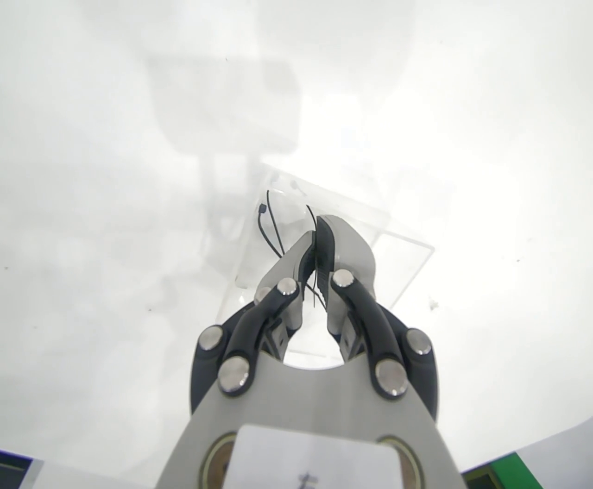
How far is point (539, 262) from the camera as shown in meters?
0.181

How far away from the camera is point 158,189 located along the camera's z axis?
11.6 cm

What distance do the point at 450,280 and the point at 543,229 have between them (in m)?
0.082

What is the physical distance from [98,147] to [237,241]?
8.2 cm

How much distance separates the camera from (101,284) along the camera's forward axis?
0.135m

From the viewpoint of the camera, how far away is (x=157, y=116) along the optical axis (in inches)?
4.03

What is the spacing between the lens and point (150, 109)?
101mm

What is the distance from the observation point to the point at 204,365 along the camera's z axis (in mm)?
61

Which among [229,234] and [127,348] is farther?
[127,348]

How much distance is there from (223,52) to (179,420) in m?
0.309

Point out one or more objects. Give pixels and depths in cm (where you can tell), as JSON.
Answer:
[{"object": "white bench", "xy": [116, 277], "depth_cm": 13.4}, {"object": "thin black zip tie", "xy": [316, 277]}, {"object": "clear box", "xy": [402, 264]}]

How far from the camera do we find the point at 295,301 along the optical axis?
0.074m

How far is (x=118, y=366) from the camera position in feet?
0.546

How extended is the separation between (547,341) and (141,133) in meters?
0.413

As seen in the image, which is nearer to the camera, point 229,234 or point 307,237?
point 307,237

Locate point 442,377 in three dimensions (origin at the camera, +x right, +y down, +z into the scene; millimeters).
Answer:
(148, 171, 239)

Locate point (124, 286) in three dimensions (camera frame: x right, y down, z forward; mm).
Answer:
(-127, 38, 138)

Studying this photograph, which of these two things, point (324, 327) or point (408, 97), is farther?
point (324, 327)
